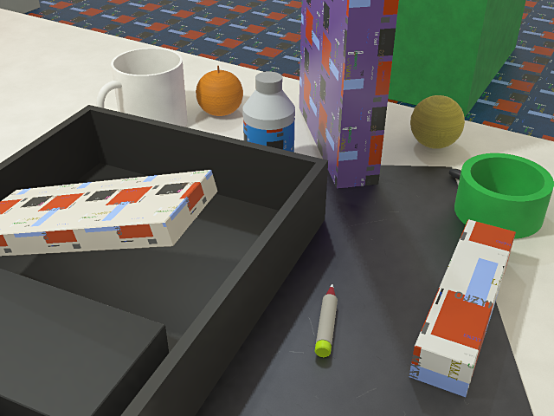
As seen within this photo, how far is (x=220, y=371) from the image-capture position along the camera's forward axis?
535mm

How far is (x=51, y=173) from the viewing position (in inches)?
28.64

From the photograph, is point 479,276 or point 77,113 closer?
point 479,276

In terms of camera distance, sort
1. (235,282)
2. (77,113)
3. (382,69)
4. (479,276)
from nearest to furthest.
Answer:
(235,282)
(479,276)
(382,69)
(77,113)

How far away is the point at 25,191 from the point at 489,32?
2099mm

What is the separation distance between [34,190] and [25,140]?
264mm

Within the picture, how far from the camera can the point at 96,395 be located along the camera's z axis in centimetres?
45.1

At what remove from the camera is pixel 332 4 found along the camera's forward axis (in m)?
0.698

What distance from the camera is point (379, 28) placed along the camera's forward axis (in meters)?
0.660

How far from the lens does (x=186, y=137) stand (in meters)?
0.723

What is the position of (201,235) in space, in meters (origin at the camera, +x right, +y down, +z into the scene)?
(-0.079, 0.028, 0.688)

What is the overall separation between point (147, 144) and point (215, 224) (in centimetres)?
13.3

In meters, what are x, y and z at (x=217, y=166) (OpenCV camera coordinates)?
(-0.065, -0.045, 0.727)

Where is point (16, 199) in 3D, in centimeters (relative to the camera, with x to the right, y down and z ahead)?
(-24.1, -0.8, 61.0)

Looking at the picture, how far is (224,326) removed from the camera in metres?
0.520

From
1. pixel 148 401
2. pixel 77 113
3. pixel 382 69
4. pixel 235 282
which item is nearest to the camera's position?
pixel 148 401

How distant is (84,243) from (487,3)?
2014mm

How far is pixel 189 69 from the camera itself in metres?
1.043

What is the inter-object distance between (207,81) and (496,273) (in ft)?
1.542

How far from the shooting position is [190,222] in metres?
0.520

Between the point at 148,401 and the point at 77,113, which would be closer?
the point at 148,401

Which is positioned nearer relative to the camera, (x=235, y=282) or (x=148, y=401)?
(x=148, y=401)

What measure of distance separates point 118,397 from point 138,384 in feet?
0.087
